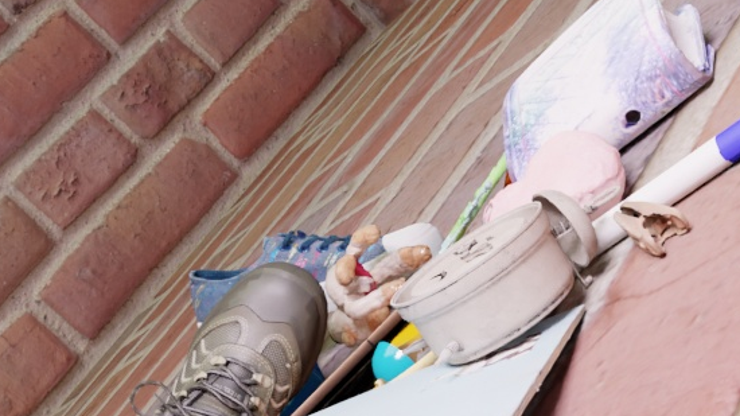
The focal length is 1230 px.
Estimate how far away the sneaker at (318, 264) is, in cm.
108.2
